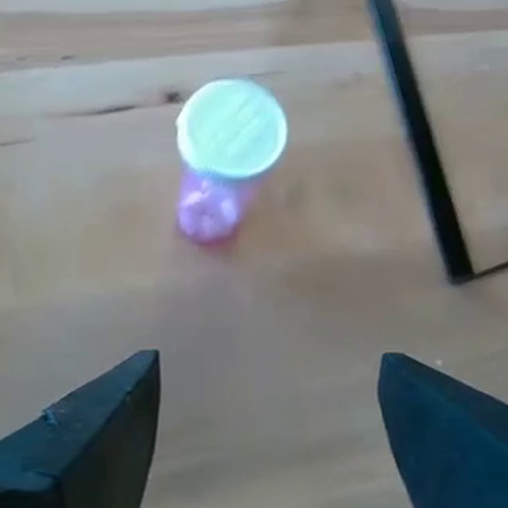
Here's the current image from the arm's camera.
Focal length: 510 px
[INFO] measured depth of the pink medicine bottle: 12.5 cm
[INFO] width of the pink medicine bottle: 2.3 cm
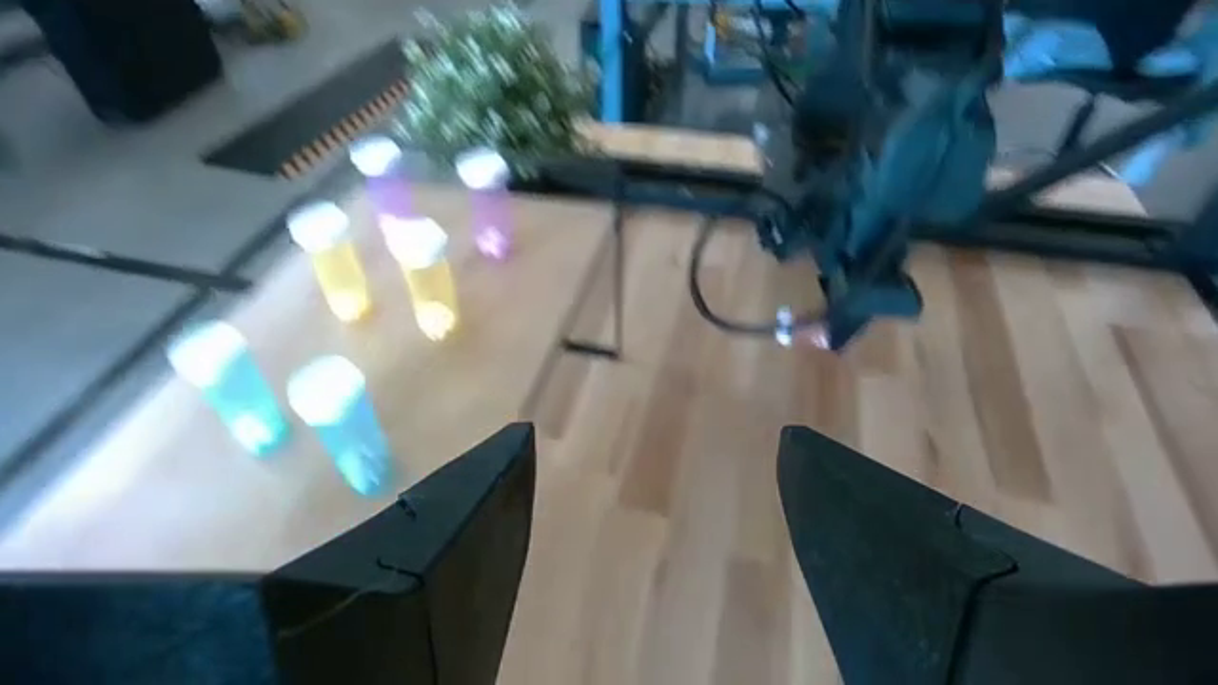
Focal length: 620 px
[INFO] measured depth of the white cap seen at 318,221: 32.0 cm
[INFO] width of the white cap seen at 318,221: 2.9 cm
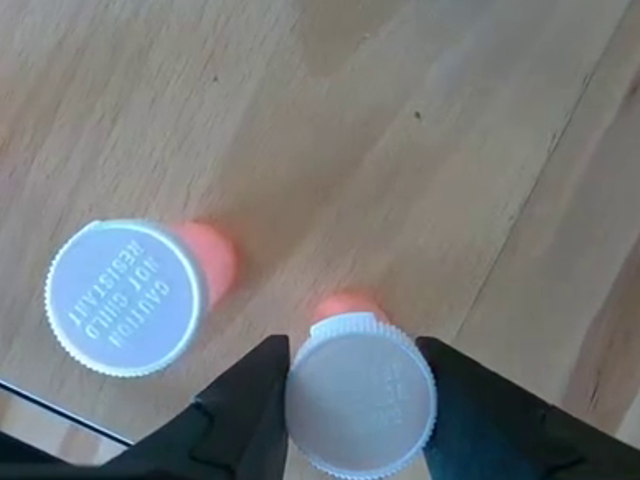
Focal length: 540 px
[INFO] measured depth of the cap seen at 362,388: 9.0 cm
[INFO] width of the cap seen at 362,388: 2.6 cm
